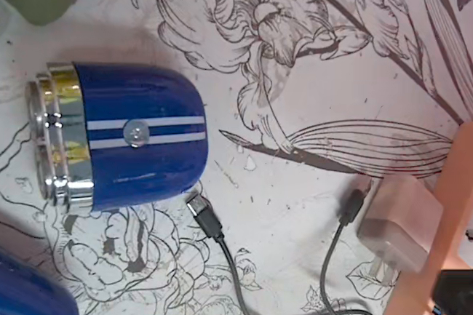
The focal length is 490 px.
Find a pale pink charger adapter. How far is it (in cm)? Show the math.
Location: (402, 220)
Edge pixels: (384, 261), (421, 180)
Size in the image = sqrt((421 - 384)**2 + (261 - 180)**2) = 89 px
Actual size ~ 5.2 cm
Distance = focal length * actual size / size in the image = 490 * 5.2 / 89 = 28.6 cm
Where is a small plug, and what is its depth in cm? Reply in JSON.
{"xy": [198, 204], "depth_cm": 24.9}
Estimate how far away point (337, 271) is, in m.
0.302
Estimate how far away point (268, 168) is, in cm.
27.2
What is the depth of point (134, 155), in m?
0.198
